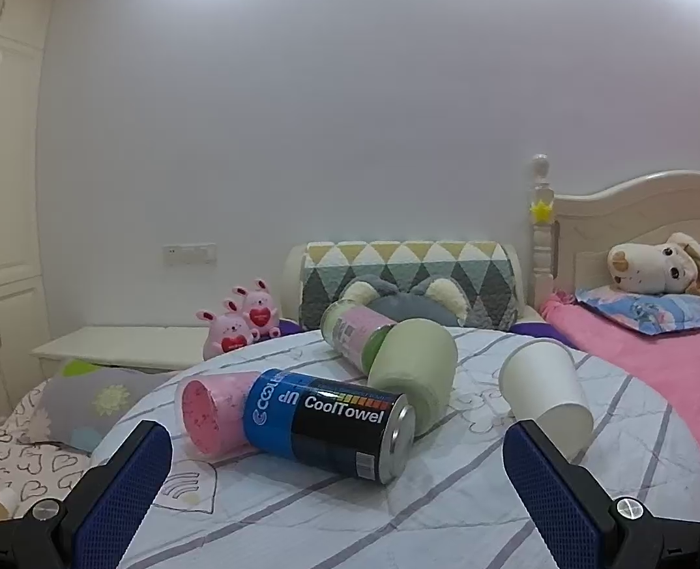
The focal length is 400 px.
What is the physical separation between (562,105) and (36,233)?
7.862ft

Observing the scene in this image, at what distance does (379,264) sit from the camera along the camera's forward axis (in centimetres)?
122.1

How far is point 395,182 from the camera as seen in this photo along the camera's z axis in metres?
1.323

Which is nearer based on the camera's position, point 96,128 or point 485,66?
point 485,66

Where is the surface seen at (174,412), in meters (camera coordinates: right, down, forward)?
(-0.166, 0.120, 0.341)

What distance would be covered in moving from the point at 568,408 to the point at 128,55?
75.48 inches

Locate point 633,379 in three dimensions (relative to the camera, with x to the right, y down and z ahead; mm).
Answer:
(322, 101, 362)

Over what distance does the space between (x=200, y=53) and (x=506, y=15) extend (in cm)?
116.4

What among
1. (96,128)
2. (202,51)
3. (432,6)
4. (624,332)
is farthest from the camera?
(96,128)

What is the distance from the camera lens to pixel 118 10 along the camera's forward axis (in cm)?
131.3

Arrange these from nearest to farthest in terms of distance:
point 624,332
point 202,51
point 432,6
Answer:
point 624,332, point 432,6, point 202,51

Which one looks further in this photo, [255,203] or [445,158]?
[255,203]

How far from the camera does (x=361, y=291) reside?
1114 mm

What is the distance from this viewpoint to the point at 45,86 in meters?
1.429

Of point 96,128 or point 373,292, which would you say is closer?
point 373,292

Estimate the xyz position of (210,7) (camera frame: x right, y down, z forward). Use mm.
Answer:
(-545, -1134, 1274)

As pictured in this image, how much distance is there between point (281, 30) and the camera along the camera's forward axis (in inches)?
49.80

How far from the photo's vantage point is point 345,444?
23.7cm

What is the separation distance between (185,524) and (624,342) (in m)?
1.050

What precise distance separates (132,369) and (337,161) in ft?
3.226

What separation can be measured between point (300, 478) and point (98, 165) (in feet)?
5.737

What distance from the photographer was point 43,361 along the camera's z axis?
128.9cm

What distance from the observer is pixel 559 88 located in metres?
1.172
